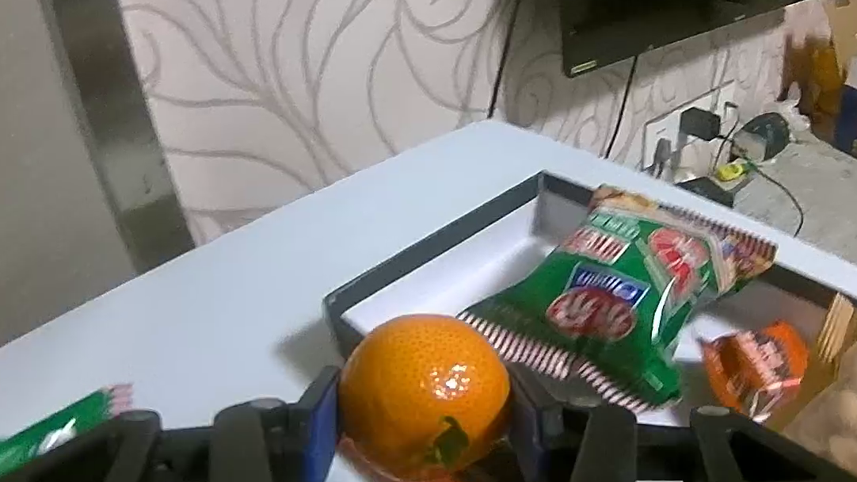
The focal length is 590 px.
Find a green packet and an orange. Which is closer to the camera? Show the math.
Green packet: pixel (602, 314), depth ≈ 23.5 cm
Orange: pixel (421, 385), depth ≈ 12.3 cm
Depths: 12.3 < 23.5
Closer to the camera: orange
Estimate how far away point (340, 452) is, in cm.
25.8
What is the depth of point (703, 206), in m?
0.390
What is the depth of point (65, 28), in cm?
35.3
